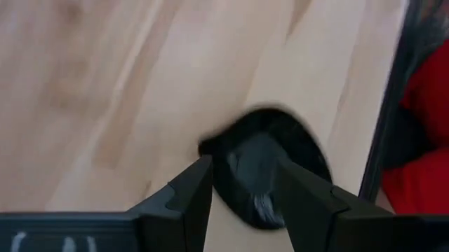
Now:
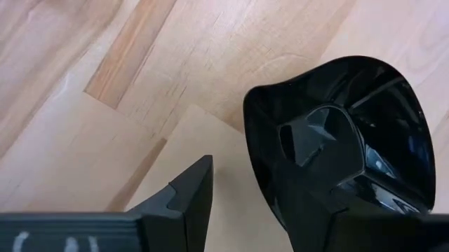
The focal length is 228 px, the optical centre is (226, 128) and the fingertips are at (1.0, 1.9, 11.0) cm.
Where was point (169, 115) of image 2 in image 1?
[150, 165]
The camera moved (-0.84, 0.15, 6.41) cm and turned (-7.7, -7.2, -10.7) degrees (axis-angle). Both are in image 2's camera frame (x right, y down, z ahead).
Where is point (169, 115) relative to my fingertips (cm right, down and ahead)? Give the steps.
In image 1: (150, 165)
Lens distortion: small, but the point shifts too little to triangulate reliably
Estimated depth ≈ 11.1 cm
Right of the camera = (x - centre x) * depth / focal length = (169 - 226) * 11.1 / 228 = -2.8 cm
Down from the camera = (y - centre y) * depth / focal length = (115 - 128) * 11.1 / 228 = -0.6 cm
From the fingertips = (right, down, depth) - fingertips = (-2.8, -0.6, 11.1) - (1.0, 1.9, 11.0) = (-3.8, -2.5, 0.1) cm
Between the fingers? no
